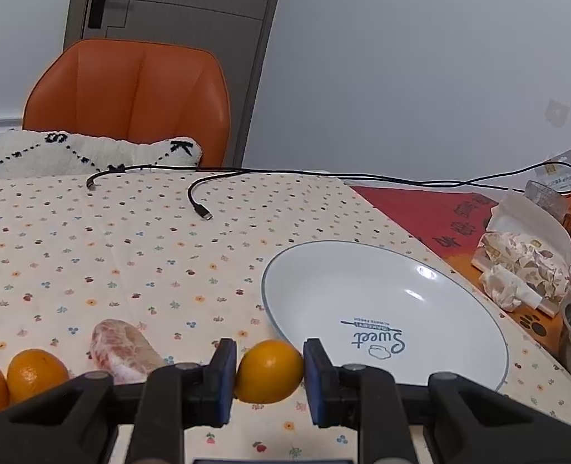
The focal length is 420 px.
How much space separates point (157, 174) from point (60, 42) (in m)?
1.22

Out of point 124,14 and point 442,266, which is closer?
point 442,266

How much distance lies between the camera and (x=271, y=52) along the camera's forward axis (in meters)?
1.71

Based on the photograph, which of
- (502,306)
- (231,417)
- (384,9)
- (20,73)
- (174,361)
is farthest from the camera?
(20,73)

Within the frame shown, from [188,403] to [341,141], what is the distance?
1.36m

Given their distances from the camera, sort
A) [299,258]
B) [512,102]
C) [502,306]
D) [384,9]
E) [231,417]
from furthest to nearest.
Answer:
1. [384,9]
2. [512,102]
3. [502,306]
4. [299,258]
5. [231,417]

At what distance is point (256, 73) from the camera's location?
1.80 metres

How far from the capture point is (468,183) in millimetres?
968

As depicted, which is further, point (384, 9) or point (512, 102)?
point (384, 9)

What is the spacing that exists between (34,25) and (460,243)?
158.4cm

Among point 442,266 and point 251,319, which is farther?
point 442,266

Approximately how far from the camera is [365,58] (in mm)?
1256

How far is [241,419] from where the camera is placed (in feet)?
0.75

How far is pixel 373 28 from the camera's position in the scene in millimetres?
1205

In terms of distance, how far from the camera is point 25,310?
0.26 meters

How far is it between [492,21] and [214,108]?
726 millimetres

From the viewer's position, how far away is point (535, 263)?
0.45 metres

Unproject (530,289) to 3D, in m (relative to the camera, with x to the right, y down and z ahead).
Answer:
(0.285, 0.064, 0.419)

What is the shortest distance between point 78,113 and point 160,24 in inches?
34.08

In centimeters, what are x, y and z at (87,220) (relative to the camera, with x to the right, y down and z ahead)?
(-20.3, -1.3, 39.1)

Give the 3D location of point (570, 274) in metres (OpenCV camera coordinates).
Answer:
(0.378, 0.051, 0.453)

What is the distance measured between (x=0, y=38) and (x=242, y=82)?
1075 millimetres

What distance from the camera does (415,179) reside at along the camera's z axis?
112.5 centimetres
